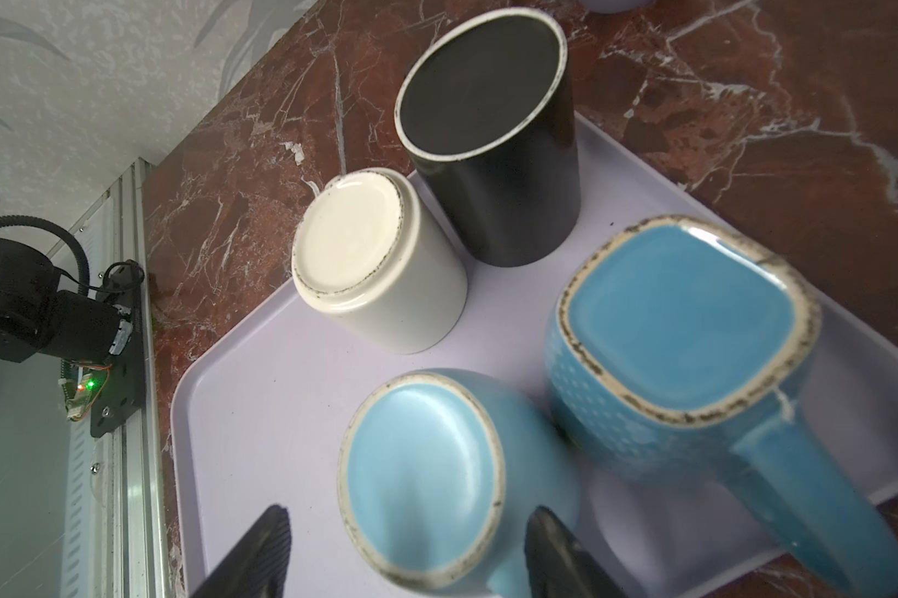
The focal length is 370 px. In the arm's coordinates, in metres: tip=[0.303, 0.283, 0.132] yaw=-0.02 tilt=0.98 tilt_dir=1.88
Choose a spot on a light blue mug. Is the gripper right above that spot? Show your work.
Light blue mug: pixel (420, 474)
Where the gripper would land: (422, 519)
Gap right in the image ≈ 0.000 m
Gap up in the image ≈ 0.011 m
Image right, in the arm's axes = (cos(yaw), sin(yaw)) = (cos(-0.02), sin(-0.02)) = (1.000, -0.020)
Image up, in the arm's axes = (-sin(yaw), cos(yaw)) = (0.020, 1.000)
Move = gap right × image right + gap up × image up = 0.000 × (1.000, -0.020) + 0.011 × (0.020, 1.000) = (0.000, 0.011) m
Goal = tip + move = (0.303, 0.283) + (0.000, 0.011) = (0.303, 0.294) m
Distance to move = √(0.000² + 0.011²) = 0.011 m
Lined up (within 0.02 m)? 0.011 < 0.02, so yes
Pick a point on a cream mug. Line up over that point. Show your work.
Cream mug: pixel (351, 248)
Where the gripper would land: (422, 519)
Gap right in the image ≈ -0.044 m
Gap up in the image ≈ 0.114 m
Image right, in the arm's axes = (cos(yaw), sin(yaw)) = (cos(-0.02), sin(-0.02)) = (1.000, -0.020)
Image up, in the arm's axes = (-sin(yaw), cos(yaw)) = (0.020, 1.000)
Move = gap right × image right + gap up × image up = -0.044 × (1.000, -0.020) + 0.114 × (0.020, 1.000) = (-0.042, 0.115) m
Goal = tip + move = (0.303, 0.283) + (-0.042, 0.115) = (0.261, 0.398) m
Distance to move = √((-0.042)² + 0.115²) = 0.122 m
Lined up to begin with (within 0.02 m)? 0.122 ≥ 0.02, so no
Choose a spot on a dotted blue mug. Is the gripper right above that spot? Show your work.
Dotted blue mug: pixel (681, 322)
Where the gripper would land: (422, 519)
Gap right in the image ≈ 0.075 m
Gap up in the image ≈ 0.043 m
Image right, in the arm's axes = (cos(yaw), sin(yaw)) = (cos(-0.02), sin(-0.02)) = (1.000, -0.020)
Image up, in the arm's axes = (-sin(yaw), cos(yaw)) = (0.020, 1.000)
Move = gap right × image right + gap up × image up = 0.075 × (1.000, -0.020) + 0.043 × (0.020, 1.000) = (0.076, 0.041) m
Goal = tip + move = (0.303, 0.283) + (0.076, 0.041) = (0.379, 0.324) m
Distance to move = √(0.076² + 0.041²) = 0.086 m
Lined up (within 0.02 m)? 0.086 ≥ 0.02, so no
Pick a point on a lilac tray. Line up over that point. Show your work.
Lilac tray: pixel (255, 412)
Where the gripper would land: (422, 519)
Gap right in the image ≈ -0.184 m
Gap up in the image ≈ 0.063 m
Image right, in the arm's axes = (cos(yaw), sin(yaw)) = (cos(-0.02), sin(-0.02)) = (1.000, -0.020)
Image up, in the arm's axes = (-sin(yaw), cos(yaw)) = (0.020, 1.000)
Move = gap right × image right + gap up × image up = -0.184 × (1.000, -0.020) + 0.063 × (0.020, 1.000) = (-0.183, 0.067) m
Goal = tip + move = (0.303, 0.283) + (-0.183, 0.067) = (0.120, 0.350) m
Distance to move = √((-0.183)² + 0.067²) = 0.195 m
Lined up to begin with (within 0.02 m)? 0.195 ≥ 0.02, so no
